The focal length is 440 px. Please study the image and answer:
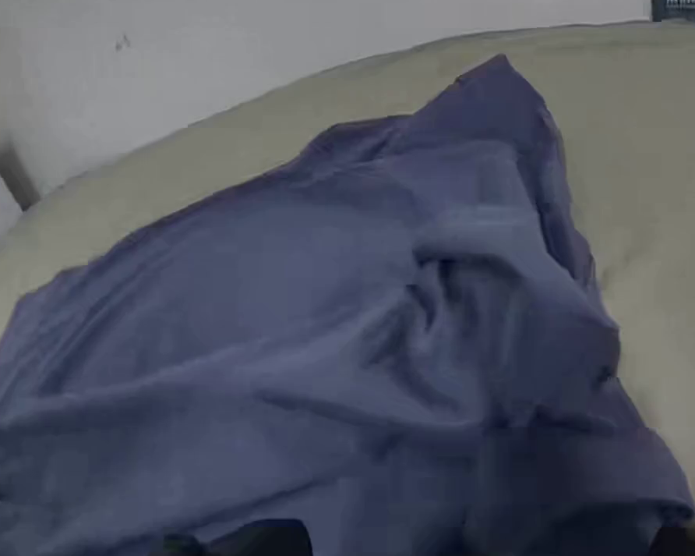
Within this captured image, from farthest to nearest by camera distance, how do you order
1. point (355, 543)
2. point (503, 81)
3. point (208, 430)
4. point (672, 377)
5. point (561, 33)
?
point (561, 33) → point (503, 81) → point (208, 430) → point (355, 543) → point (672, 377)

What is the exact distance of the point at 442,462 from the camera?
17.0 centimetres

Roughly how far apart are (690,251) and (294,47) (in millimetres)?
933

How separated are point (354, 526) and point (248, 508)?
62 mm

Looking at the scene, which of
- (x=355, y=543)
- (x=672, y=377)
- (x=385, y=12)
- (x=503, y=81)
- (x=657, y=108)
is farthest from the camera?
(x=385, y=12)

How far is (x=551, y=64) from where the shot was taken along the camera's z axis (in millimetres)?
418

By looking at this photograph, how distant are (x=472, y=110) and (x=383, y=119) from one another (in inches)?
3.35

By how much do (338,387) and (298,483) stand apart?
0.050 meters

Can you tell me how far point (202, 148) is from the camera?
63.4cm

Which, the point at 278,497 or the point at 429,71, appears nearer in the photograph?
the point at 278,497

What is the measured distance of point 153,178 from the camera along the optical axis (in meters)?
0.620

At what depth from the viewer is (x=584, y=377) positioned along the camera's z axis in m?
0.159

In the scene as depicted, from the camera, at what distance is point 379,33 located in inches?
33.29

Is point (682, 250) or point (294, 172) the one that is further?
point (294, 172)

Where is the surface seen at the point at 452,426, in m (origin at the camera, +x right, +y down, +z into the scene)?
(0.041, 0.061, 0.171)

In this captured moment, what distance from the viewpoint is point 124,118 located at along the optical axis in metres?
1.101

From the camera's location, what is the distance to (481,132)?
1.074ft

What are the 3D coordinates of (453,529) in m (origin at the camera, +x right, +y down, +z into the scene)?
(0.036, 0.095, 0.147)

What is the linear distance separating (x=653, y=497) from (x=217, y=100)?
3.671ft

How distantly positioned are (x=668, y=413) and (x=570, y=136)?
8.78 inches

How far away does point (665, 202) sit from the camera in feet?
0.628

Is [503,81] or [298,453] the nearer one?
[298,453]

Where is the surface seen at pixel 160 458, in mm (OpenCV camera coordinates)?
(-116, 99, 239)
